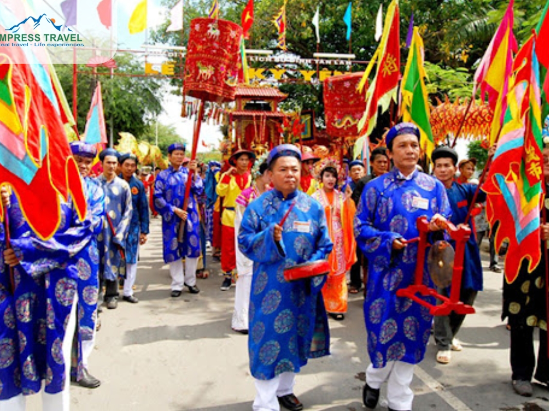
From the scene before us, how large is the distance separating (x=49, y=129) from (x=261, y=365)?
179 cm

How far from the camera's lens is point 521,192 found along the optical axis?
2955mm

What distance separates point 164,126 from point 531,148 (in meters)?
62.3

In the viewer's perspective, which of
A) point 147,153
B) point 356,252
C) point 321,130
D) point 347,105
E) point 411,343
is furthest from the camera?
point 147,153

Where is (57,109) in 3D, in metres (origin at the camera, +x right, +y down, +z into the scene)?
(-1.13, -0.50, 2.50)

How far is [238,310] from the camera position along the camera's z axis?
488 centimetres

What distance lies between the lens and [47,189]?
7.54 ft

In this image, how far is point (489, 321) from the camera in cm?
535

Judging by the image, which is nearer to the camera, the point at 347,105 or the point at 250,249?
the point at 250,249

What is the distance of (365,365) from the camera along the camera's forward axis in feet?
13.2

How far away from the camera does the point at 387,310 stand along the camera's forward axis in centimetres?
298

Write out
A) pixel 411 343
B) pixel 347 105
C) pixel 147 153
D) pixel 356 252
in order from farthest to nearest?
pixel 147 153 > pixel 347 105 > pixel 356 252 > pixel 411 343

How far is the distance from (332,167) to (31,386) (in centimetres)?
369

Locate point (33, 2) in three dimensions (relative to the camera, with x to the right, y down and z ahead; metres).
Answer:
(-1.29, -1.09, 2.56)

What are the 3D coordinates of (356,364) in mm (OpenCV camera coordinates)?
(699, 1359, 4037)

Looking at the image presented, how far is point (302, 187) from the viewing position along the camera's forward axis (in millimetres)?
5873

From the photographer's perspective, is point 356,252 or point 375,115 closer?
point 375,115

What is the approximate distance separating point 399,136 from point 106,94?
84.6 feet

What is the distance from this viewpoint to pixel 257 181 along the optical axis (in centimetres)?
473

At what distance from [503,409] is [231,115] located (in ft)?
33.4

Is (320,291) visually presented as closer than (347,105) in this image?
Yes

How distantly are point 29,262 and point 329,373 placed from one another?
2396mm

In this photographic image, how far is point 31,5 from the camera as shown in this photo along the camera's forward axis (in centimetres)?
249
